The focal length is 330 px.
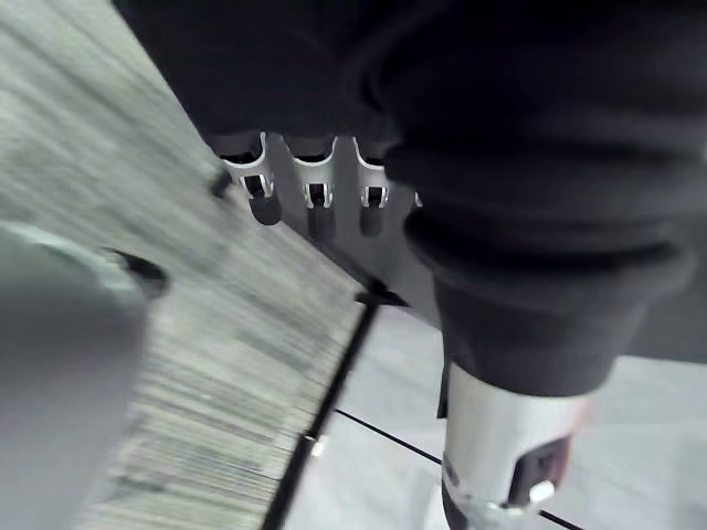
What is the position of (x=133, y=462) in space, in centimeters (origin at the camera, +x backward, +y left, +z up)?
(-51.1, 34.9, -28.3)

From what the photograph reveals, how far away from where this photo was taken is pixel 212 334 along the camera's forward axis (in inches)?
22.64

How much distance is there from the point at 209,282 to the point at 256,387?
21.5 centimetres

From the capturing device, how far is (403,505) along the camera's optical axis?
0.49 meters

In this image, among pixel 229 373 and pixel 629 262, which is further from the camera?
pixel 229 373

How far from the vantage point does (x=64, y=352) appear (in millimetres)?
87

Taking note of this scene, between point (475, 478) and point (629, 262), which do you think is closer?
point (629, 262)

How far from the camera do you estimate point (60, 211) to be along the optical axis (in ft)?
1.47

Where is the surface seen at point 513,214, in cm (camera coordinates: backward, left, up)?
(-6.2, -2.8, 1.1)

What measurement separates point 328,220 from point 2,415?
146mm

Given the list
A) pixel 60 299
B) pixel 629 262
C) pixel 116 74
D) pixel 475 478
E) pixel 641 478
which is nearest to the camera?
pixel 629 262

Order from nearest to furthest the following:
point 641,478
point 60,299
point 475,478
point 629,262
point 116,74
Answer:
point 629,262, point 60,299, point 475,478, point 641,478, point 116,74

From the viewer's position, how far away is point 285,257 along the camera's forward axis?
65.7 centimetres

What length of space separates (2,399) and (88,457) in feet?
0.10

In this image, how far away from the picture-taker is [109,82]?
18.81 inches

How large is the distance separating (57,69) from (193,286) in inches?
13.46

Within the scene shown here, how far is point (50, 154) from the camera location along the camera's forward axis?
441mm

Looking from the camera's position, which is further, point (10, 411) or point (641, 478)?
point (641, 478)

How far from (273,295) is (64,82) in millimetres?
427

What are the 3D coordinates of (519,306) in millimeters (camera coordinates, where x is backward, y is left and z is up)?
(-73, -35, -6)

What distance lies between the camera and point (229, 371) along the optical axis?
0.59 meters

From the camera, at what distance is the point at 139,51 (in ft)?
1.64

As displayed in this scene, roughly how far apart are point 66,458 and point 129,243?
495mm
